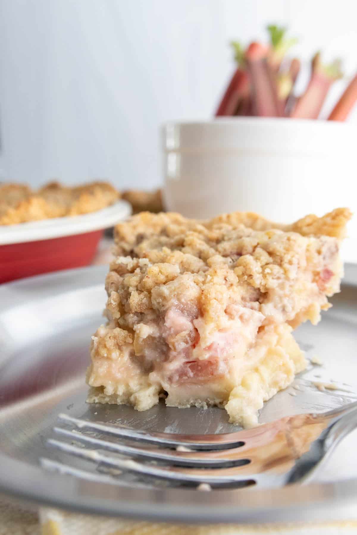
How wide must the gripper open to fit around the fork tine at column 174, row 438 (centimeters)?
0.4 centimeters
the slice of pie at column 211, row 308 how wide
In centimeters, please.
7.3 centimeters
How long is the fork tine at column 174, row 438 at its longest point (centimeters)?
6.7 centimeters
